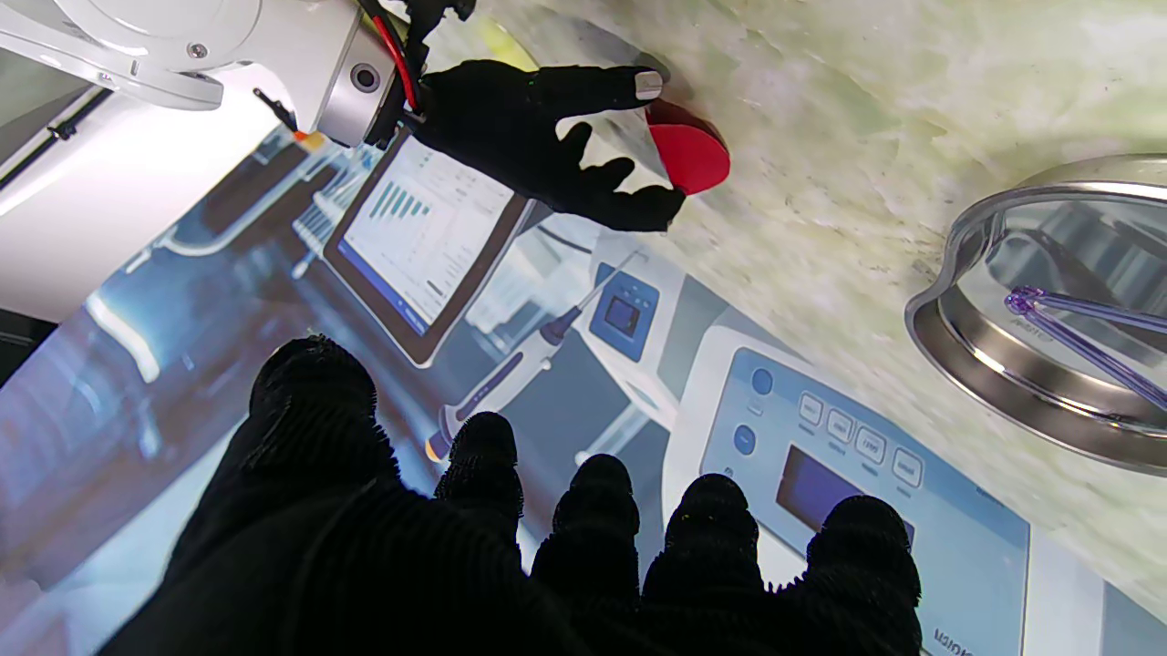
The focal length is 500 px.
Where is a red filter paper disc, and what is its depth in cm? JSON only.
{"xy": [689, 154], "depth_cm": 31.3}
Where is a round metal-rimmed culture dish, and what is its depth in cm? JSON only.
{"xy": [993, 355], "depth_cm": 26.1}
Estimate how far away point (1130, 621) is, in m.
0.440
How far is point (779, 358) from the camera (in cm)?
62.3
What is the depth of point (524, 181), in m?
0.297
